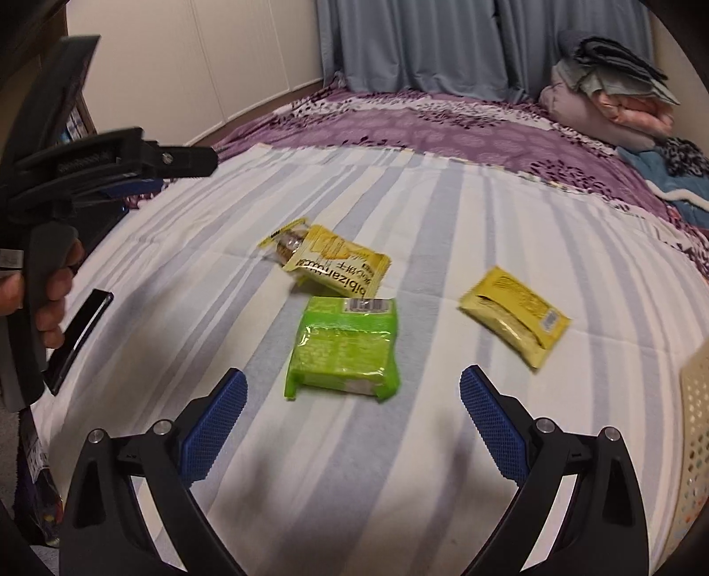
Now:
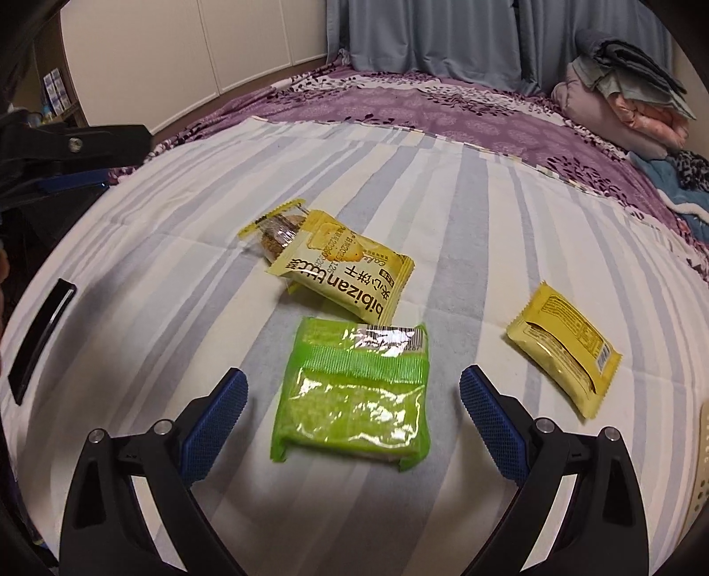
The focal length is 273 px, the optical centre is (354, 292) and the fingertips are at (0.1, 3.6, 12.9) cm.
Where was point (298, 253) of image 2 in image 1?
[303, 255]
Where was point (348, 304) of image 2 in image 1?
[340, 288]
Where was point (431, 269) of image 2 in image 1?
[404, 264]
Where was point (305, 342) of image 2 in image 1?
[310, 312]
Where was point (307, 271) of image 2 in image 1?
[310, 267]
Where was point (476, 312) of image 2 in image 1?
[437, 291]
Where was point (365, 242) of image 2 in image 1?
[352, 246]
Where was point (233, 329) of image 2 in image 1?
[257, 314]
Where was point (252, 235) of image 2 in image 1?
[269, 246]
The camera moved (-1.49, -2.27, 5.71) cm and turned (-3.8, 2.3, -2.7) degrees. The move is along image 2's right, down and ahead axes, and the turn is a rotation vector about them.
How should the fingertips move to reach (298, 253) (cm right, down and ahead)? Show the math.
Match in image 1: (303, 255)
Lens distortion: small
Without the rotation = (303, 255) rotated by (3.8, -2.3, 2.7) degrees = (293, 233)
Disparity in y = 233 - 253 = -20 px
Pixels from centre = 233 - 292 = -59 px
Depth = (focal length * move down - pixels from centre * move ahead) / disparity = (273 * (-2.27) - (-59) * 5.71) / (-20) = (-619.71 - (-336.89)) / (-20) = -282.82 / (-20) = 14.1 cm
Right of the camera = (x - centre x) * depth / focal length = (298 - 354) * 14.1 / 273 = -2.9 cm
Down from the camera = (y - centre y) * depth / focal length = (253 - 292) * 14.1 / 273 = -2.0 cm
From the fingertips = (right, down, depth) - fingertips = (-2.9, -2.0, 14.1) - (0.1, 3.6, 12.9) = (-3.0, -5.6, 1.2) cm
Would the fingertips close on that exact spot? no
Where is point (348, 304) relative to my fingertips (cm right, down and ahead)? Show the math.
Match in image 1: (340, 288)
Lens distortion: small
Without the rotation = (340, 288) rotated by (3.8, -2.3, 2.7) degrees = (330, 269)
Disparity in y = 269 - 304 = -35 px
Pixels from centre = 269 - 292 = -23 px
Depth = (focal length * move down - pixels from centre * move ahead) / disparity = (273 * (-2.27) - (-23) * 5.71) / (-35) = (-619.71 - (-131.33)) / (-35) = -488.38 / (-35) = 14.0 cm
Right of the camera = (x - centre x) * depth / focal length = (348 - 354) * 14.0 / 273 = -0.3 cm
Down from the camera = (y - centre y) * depth / focal length = (304 - 292) * 14.0 / 273 = 0.6 cm
From the fingertips = (right, down, depth) - fingertips = (-0.3, 0.6, 14.0) - (0.1, 3.6, 12.9) = (-0.4, -3.0, 1.1) cm
Would the fingertips close on that exact spot? no
